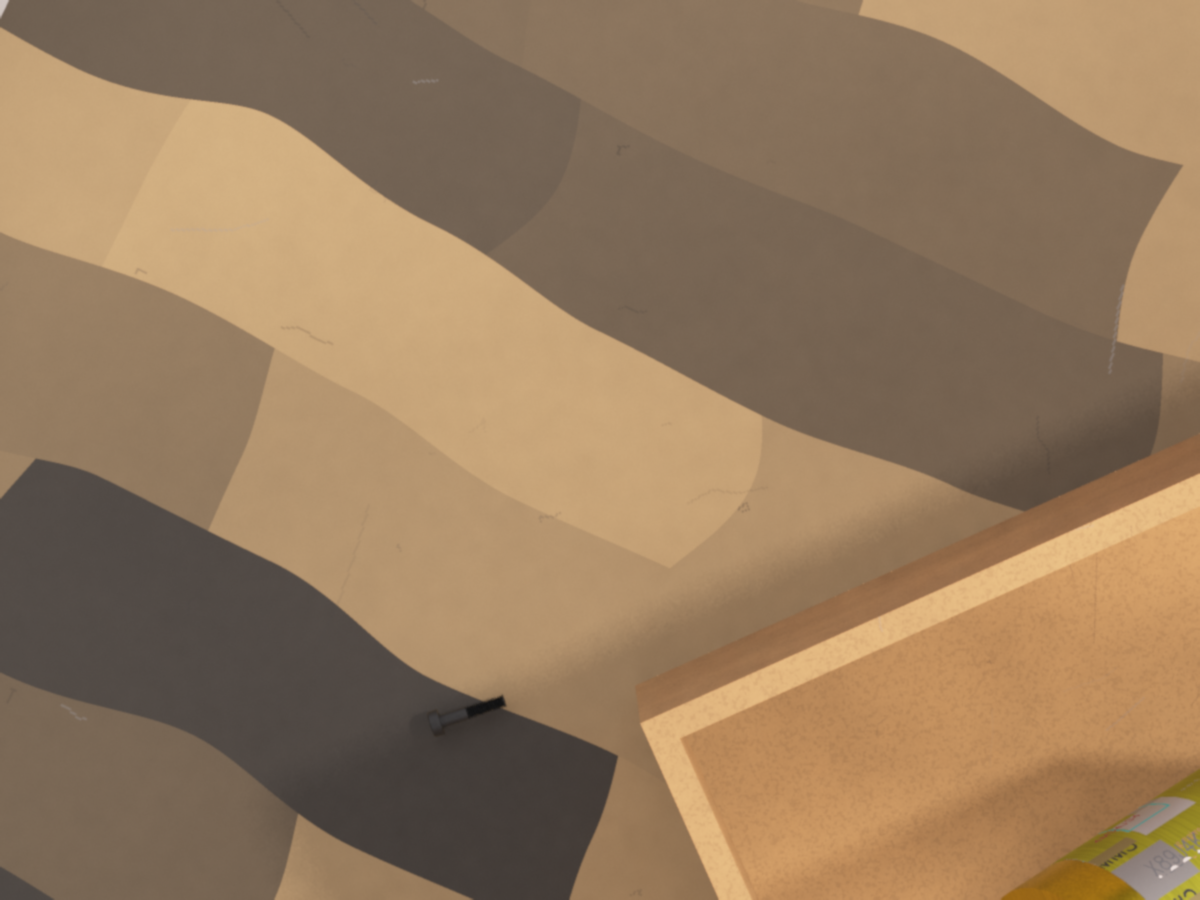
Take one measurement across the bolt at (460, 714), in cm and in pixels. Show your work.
Actual size ≈ 2.2 cm
Edge pixels: (430, 725), (504, 700)
Size in the image = √((504 − 430)² + (725 − 700)²) = 78 px
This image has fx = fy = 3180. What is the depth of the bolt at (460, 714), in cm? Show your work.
Distance from the camera = focal length × actual size ÷ size in the image = 3180 × 2.2 ÷ 78 = 89.7 cm
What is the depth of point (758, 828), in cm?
90.8
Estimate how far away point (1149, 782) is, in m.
0.91
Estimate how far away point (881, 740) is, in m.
0.91
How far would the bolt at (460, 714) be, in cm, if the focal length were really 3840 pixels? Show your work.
Distance from the camera = focal length × actual size ÷ size in the image = 3840 × 2.2 ÷ 78 = 108.3 cm
